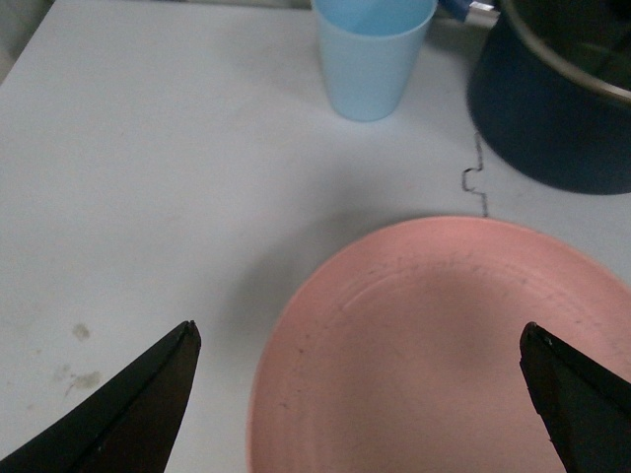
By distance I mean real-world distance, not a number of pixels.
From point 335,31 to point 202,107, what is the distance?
138 mm

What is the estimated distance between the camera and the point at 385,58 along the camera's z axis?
0.795 ft

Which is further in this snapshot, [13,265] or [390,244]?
[13,265]

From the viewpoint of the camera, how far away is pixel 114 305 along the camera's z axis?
0.25m

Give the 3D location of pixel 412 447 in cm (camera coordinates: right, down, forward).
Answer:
(5.1, 10.8, 20.6)

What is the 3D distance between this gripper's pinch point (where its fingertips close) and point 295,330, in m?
0.12

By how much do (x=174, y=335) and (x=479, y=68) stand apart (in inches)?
11.44

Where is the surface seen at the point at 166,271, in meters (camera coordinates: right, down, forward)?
(-0.099, 0.019, 0.260)

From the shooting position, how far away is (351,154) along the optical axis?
0.978 feet

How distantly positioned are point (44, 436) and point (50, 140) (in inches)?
12.69

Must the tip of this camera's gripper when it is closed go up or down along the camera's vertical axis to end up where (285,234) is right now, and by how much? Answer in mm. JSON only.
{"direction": "up", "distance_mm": 27}

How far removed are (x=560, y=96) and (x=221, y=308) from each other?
235 millimetres

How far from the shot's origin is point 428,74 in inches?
13.06

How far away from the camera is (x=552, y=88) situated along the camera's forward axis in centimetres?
22.0

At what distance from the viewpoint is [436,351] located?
227 millimetres

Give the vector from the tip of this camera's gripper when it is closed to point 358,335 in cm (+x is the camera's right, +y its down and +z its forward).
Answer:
(1.6, 3.3, 12.9)

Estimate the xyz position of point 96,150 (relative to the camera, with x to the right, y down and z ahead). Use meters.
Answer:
(-0.173, -0.072, 0.307)

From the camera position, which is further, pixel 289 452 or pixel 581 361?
pixel 289 452

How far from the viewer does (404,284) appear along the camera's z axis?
242 mm

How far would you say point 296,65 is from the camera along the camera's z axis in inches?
13.41

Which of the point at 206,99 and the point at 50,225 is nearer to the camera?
the point at 50,225

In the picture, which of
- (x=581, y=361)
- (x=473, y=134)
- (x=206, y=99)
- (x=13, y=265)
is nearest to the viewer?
(x=581, y=361)

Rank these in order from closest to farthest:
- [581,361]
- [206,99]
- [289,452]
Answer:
[581,361] < [289,452] < [206,99]

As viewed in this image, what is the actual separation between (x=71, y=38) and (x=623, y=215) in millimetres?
484

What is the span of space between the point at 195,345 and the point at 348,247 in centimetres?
14.0

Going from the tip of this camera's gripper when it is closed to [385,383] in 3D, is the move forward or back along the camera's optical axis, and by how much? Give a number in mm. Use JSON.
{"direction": "forward", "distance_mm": 118}

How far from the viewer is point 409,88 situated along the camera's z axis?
1.069 feet
